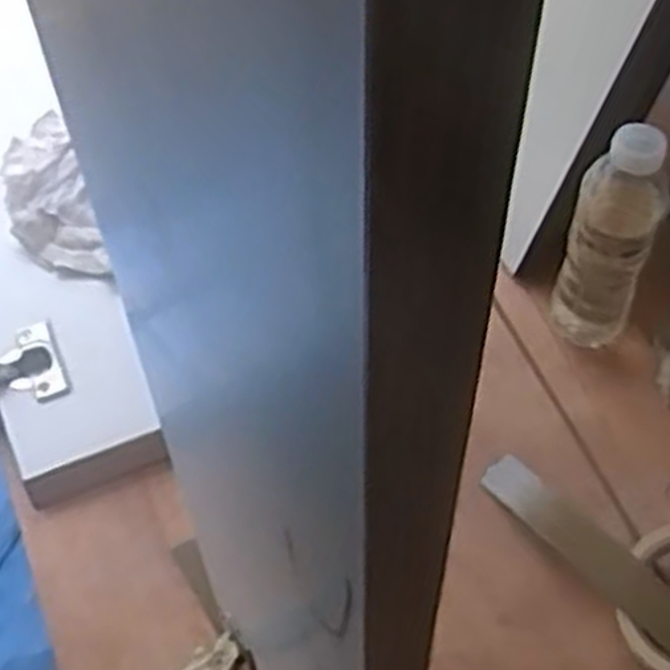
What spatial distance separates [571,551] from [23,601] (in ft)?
2.787

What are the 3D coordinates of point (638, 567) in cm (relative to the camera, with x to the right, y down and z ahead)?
(18.6, 14.2, 61.4)

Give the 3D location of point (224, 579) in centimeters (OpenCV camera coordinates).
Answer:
(-5.6, 12.5, 52.6)

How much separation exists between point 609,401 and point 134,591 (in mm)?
351

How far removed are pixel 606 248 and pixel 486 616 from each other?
0.799ft

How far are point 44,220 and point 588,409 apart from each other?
0.421 m

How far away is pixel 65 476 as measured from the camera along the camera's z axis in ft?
2.240

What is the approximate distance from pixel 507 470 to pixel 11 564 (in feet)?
2.732

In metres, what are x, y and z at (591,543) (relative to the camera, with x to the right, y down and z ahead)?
(0.161, 0.131, 0.631)

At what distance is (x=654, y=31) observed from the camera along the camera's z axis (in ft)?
2.490

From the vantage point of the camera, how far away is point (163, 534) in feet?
2.179

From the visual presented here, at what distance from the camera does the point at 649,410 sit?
715 mm

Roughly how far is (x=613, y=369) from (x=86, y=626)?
402mm

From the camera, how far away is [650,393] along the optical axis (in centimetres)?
72.0

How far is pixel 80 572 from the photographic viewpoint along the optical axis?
25.55 inches

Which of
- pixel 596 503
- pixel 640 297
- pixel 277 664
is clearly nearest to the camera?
pixel 277 664

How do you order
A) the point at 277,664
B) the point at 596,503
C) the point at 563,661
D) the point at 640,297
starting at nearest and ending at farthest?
the point at 277,664, the point at 563,661, the point at 596,503, the point at 640,297

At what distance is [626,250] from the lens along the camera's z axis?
64.5 cm

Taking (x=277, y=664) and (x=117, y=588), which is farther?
(x=117, y=588)

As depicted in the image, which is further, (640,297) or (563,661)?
(640,297)

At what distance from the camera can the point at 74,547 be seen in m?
0.660

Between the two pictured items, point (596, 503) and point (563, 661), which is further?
point (596, 503)

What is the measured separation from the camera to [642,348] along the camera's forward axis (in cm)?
73.4
